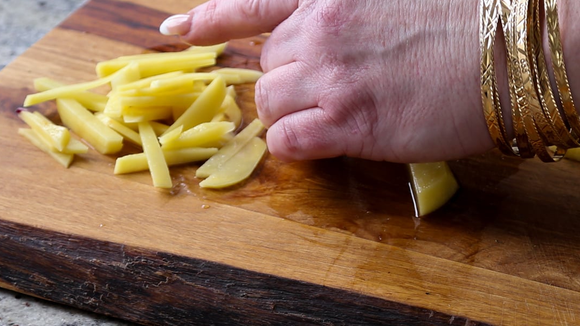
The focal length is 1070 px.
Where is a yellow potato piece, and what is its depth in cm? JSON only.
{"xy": [159, 62], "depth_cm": 50.1}
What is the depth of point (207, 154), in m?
0.469
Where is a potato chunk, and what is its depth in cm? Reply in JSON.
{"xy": [237, 166], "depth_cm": 46.0}
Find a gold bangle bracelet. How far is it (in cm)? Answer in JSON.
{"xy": [525, 67], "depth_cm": 39.4}
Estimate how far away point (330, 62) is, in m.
0.436
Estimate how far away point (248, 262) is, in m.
0.411
